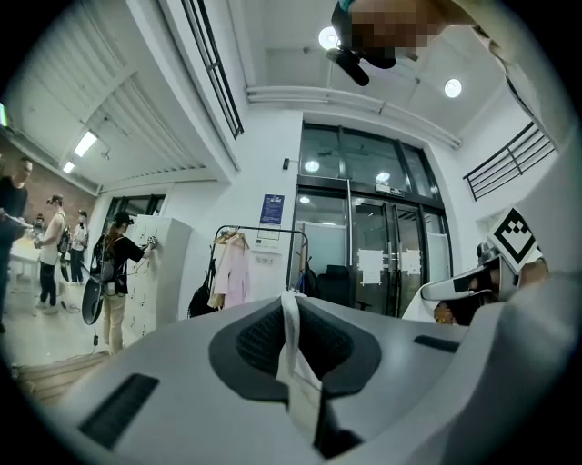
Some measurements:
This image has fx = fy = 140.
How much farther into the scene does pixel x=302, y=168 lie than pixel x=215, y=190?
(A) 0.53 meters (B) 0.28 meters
A
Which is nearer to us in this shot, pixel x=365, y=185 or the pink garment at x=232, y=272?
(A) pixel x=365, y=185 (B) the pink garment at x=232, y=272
B
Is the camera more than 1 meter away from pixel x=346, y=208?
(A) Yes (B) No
A
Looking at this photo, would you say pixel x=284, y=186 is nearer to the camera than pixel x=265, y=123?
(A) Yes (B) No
A
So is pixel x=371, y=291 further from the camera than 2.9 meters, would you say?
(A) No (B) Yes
A
